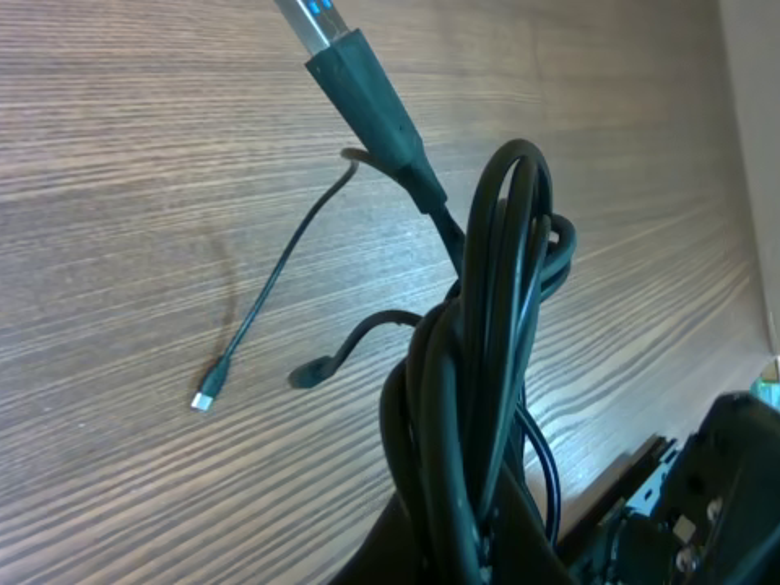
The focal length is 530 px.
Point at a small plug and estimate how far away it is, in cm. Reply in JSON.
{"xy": [312, 372], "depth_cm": 31.1}
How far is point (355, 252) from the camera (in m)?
0.335
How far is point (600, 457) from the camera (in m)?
0.508
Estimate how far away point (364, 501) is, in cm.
33.1
